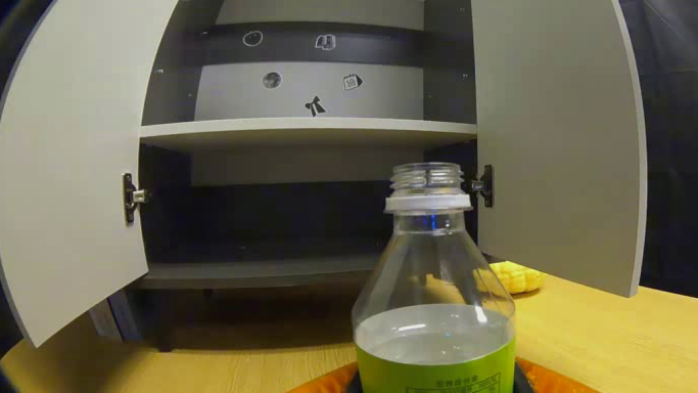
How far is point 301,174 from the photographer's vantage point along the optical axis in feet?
2.086

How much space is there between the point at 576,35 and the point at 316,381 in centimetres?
37.3

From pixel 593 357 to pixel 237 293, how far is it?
2.046 feet

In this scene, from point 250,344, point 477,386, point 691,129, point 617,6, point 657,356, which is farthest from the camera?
point 691,129

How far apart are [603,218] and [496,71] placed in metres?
0.269

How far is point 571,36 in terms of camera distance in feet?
0.765

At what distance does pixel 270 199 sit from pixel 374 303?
0.541 metres

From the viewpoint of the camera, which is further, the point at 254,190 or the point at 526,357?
the point at 254,190

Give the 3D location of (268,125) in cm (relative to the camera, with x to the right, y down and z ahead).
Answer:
(-10.0, -9.4, 37.5)

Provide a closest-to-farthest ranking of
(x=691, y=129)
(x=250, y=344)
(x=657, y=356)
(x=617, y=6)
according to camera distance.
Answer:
(x=617, y=6) → (x=657, y=356) → (x=250, y=344) → (x=691, y=129)

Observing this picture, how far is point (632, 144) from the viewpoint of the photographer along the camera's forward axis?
0.183m

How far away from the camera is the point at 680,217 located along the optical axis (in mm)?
605

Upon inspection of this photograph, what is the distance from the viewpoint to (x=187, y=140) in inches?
16.78

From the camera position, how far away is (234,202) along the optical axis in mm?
615

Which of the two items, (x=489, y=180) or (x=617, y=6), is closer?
(x=617, y=6)

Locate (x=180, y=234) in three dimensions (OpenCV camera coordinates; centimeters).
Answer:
(-31.4, 7.2, 53.8)

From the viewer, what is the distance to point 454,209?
0.364ft

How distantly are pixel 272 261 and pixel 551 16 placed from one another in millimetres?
489

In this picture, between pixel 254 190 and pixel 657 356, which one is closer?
pixel 657 356

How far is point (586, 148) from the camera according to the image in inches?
9.23

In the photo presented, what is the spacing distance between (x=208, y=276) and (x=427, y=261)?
34.1 centimetres

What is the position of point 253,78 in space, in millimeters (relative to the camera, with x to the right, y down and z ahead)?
(-214, -275, 631)

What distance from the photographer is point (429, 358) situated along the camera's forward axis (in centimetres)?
9.1
